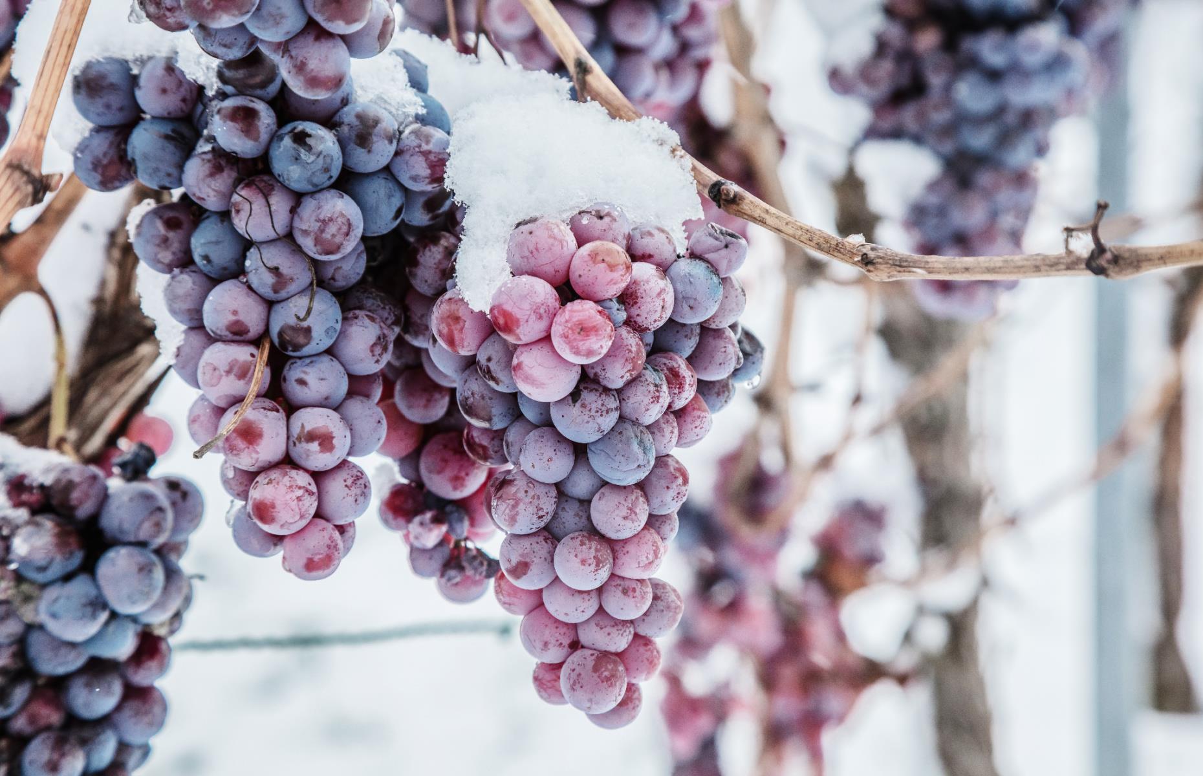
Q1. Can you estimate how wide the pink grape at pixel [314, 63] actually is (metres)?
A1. 0.014 m

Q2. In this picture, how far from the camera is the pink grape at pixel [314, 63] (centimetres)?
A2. 20.9 cm

